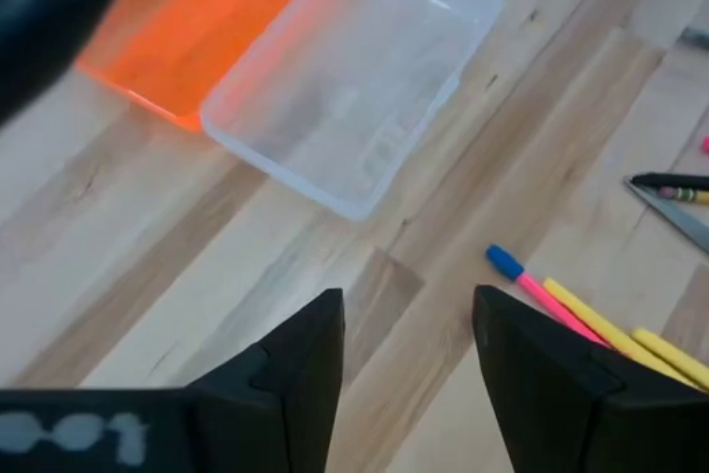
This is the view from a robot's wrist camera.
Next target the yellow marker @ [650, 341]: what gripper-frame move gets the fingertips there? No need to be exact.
152 mm to the right; 93 mm down; 123 mm forward
